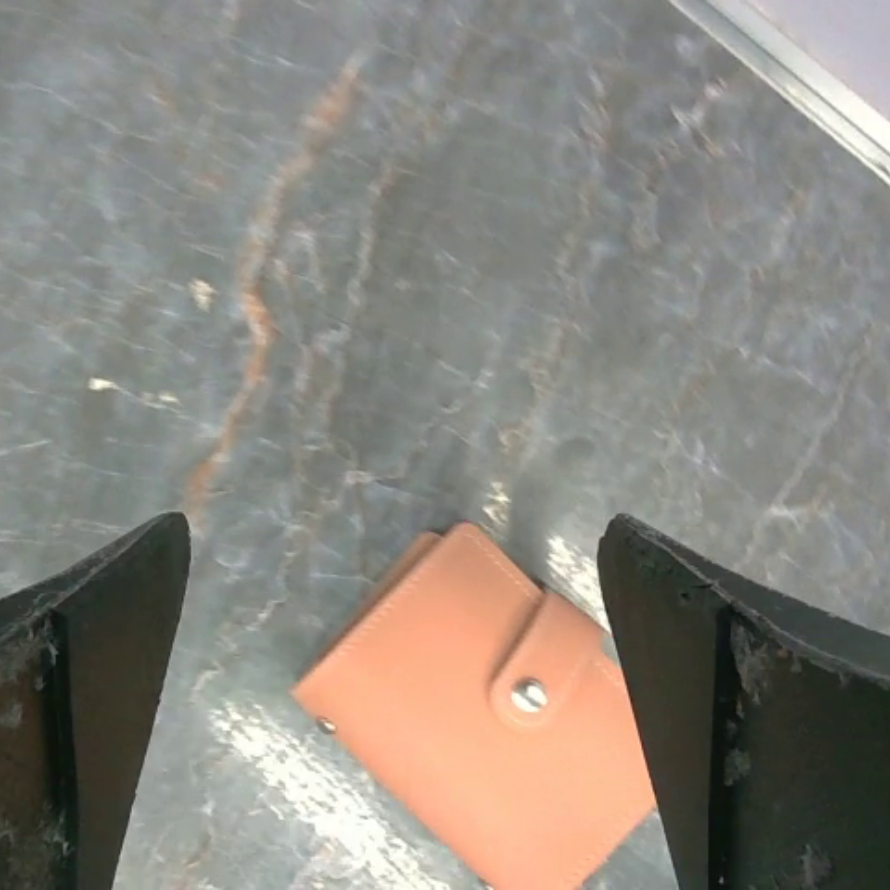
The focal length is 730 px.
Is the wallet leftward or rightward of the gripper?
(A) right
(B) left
A
